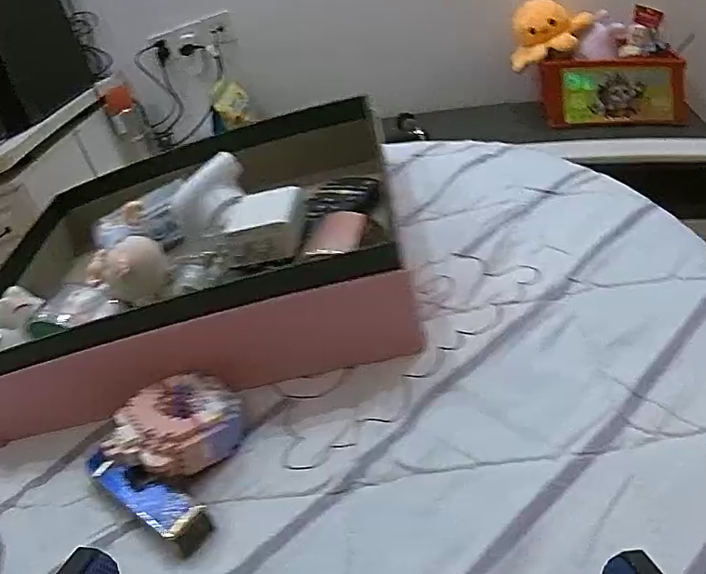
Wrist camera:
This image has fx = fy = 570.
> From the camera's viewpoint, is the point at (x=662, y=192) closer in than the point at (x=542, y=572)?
no
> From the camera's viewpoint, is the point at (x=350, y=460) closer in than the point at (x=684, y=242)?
yes
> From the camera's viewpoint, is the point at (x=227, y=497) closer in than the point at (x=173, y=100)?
yes
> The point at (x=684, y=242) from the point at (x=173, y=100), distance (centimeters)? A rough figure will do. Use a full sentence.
The estimated distance from the point at (x=173, y=100) to the point at (x=684, y=242) is 149 cm.
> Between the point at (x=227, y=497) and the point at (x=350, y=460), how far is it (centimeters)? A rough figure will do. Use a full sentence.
The segment joining the point at (x=350, y=460) and the point at (x=227, y=497) has a length of 5 cm.
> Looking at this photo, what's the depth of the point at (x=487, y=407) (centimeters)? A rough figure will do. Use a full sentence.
Seen from the camera, the point at (x=487, y=407) lies at a depth of 22 cm.
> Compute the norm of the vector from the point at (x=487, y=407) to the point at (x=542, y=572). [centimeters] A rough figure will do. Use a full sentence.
The point at (x=487, y=407) and the point at (x=542, y=572) are 8 cm apart.
